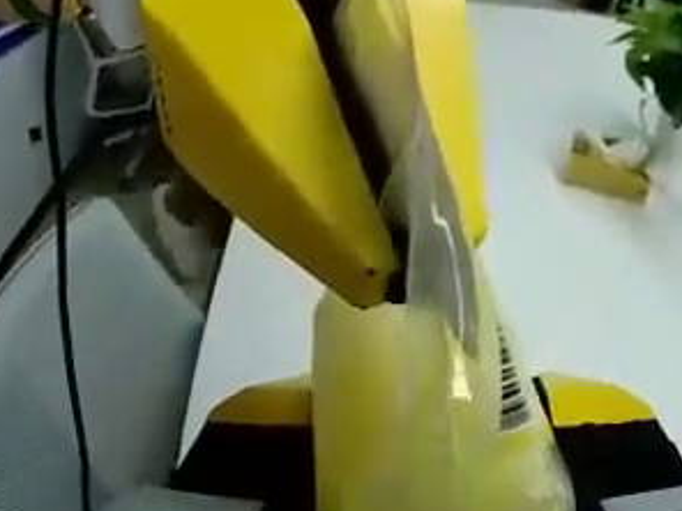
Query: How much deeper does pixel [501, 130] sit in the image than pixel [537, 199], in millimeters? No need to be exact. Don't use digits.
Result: one hundred fifty-three millimetres
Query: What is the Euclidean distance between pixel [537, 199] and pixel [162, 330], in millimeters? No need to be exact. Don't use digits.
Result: four hundred ninety-nine millimetres
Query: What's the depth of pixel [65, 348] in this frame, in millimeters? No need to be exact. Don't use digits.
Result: three hundred thirty-three millimetres
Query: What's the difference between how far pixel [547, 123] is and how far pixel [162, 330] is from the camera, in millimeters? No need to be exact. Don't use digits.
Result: three hundred fifty-seven millimetres
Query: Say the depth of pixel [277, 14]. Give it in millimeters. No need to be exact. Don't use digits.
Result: fifty-nine millimetres
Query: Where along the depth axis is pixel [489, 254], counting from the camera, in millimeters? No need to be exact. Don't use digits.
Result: five hundred forty-nine millimetres
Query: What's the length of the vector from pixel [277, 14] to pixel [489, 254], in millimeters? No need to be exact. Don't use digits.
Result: five hundred twenty-three millimetres
